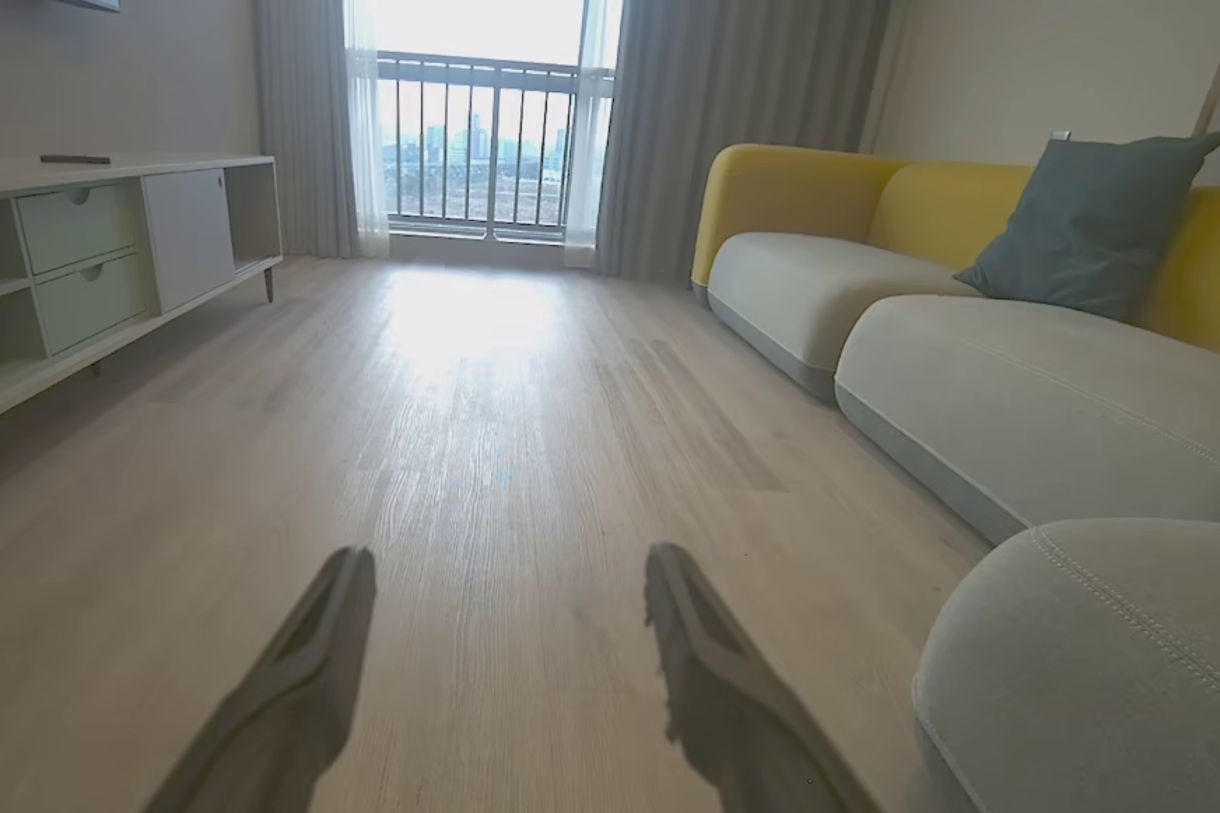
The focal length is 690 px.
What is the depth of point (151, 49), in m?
2.126
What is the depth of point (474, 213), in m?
3.501
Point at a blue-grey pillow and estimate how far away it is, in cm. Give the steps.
Pixel: (1072, 256)
Edge pixels: (1031, 174), (1168, 245)
Apparent size = sqrt((1168 - 1031)^2 + (245 - 174)^2) = 154 px
Real size ≈ 36.8 cm
Depth = focal length * real size / apparent size = 690 * 36.8 / 154 = 164.9 cm
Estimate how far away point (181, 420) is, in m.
1.509
